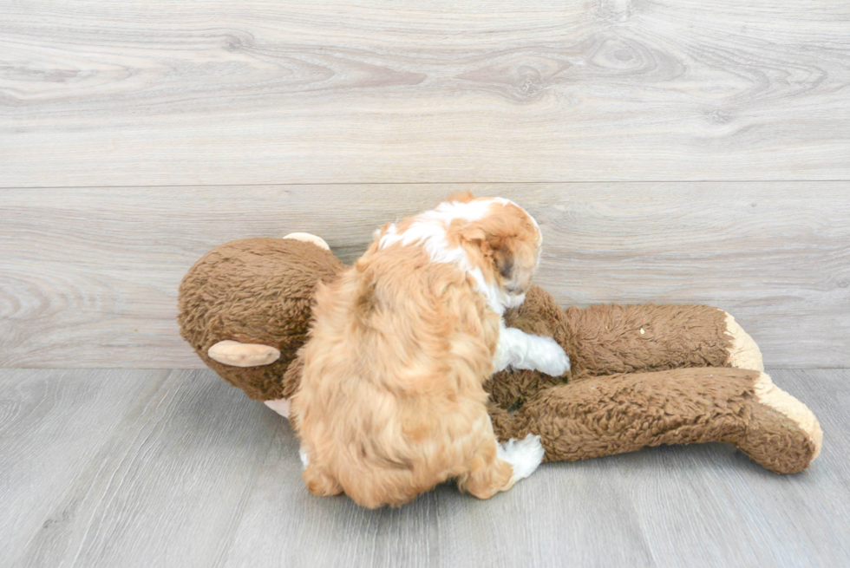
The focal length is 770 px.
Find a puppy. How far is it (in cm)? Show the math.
Position in the image: (421, 357)
Opposite edges: (359, 503), (492, 199)
Size in pixels = √((492 - 359)² + (503 - 199)²) = 332 px
Real size ≈ 25.8 cm
Distance from the camera = focal length × real size / size in pixels = 770 × 25.8 / 332 = 59.8 cm
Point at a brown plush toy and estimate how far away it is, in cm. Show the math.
Position in the image: (568, 411)
Opposite edges: (182, 298), (815, 420)
Size in pixels = √((815 - 182)² + (420 - 298)²) = 645 px
Real size ≈ 56.6 cm
Distance from the camera = focal length × real size / size in pixels = 770 × 56.6 / 645 = 67.6 cm
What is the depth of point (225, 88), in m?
0.725
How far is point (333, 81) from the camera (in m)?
0.715
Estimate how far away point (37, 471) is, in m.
0.715
